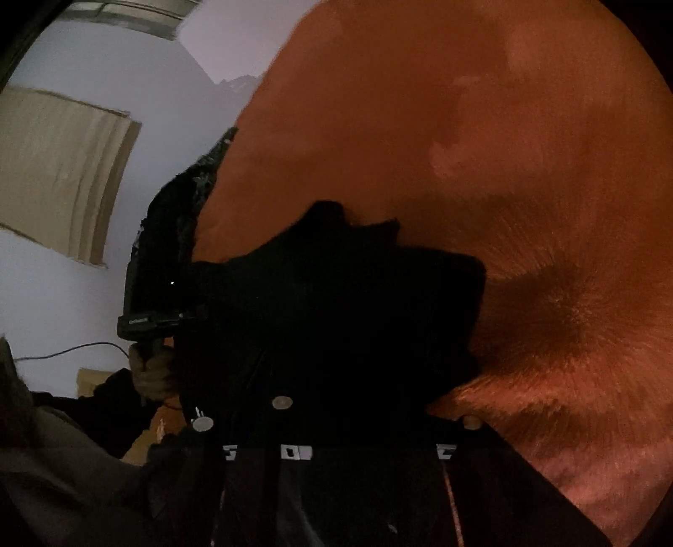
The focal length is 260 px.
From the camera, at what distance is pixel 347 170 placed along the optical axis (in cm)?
19.8

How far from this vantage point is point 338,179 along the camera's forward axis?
20.4 cm

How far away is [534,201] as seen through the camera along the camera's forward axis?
0.089 meters

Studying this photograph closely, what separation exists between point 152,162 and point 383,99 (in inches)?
37.48

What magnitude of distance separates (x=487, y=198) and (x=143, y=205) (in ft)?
3.652

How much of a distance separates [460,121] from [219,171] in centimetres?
67.1

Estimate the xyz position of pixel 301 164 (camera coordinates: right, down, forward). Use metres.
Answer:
(-0.039, -0.131, 0.263)

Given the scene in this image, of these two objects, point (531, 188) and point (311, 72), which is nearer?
point (531, 188)

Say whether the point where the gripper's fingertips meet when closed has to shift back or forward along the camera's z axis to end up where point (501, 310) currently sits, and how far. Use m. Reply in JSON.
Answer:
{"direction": "back", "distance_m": 0.032}

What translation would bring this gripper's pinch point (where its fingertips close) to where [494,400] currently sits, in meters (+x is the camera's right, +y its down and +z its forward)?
(0.066, 0.014, -0.041)

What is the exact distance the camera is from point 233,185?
456mm

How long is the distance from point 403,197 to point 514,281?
0.085 meters

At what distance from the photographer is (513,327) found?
0.091 metres

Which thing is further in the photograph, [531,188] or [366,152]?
[366,152]

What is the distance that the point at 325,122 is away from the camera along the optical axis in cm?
25.0

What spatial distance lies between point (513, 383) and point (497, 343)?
0.020 metres

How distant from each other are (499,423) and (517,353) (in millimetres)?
32

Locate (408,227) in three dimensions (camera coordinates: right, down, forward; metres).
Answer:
(0.041, -0.033, 0.144)

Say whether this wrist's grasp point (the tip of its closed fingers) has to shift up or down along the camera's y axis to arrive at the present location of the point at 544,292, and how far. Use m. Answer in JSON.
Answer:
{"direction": "up", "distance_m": 0.033}

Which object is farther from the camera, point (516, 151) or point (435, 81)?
point (435, 81)

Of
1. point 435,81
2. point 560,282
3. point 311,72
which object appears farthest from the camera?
point 311,72

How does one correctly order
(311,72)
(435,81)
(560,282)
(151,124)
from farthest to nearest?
(151,124), (311,72), (435,81), (560,282)

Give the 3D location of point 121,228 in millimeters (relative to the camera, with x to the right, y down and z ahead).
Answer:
(-888, -227, 773)

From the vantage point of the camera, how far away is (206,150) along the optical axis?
0.806 meters

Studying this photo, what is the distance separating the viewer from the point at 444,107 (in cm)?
13.5

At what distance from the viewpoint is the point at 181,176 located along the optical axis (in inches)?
27.62

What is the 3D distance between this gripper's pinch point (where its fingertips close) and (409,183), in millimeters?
109
